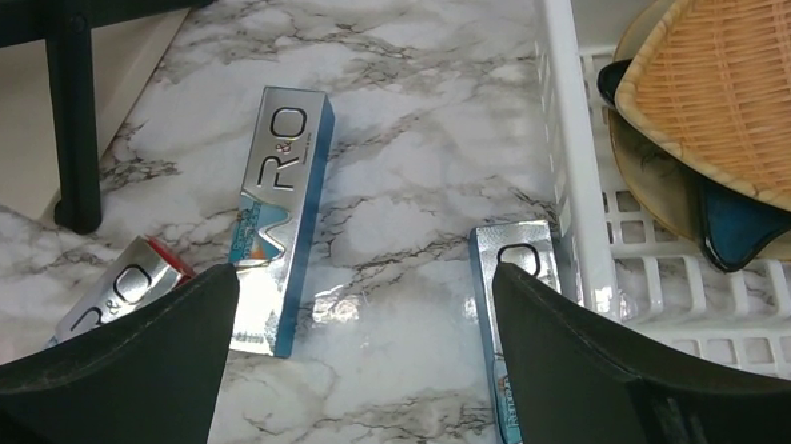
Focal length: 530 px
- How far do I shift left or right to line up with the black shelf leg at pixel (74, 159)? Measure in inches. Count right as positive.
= -8.2
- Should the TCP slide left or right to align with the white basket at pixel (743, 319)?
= right
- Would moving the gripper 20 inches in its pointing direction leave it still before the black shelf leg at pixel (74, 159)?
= No.
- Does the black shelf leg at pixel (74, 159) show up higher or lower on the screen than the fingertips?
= Higher.
